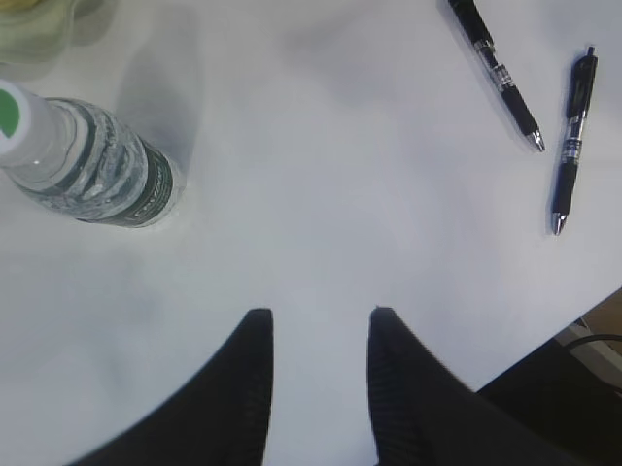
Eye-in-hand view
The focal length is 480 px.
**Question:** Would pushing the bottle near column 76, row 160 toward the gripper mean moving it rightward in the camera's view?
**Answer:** Yes

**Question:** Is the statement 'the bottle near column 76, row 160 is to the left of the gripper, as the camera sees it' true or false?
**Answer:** True

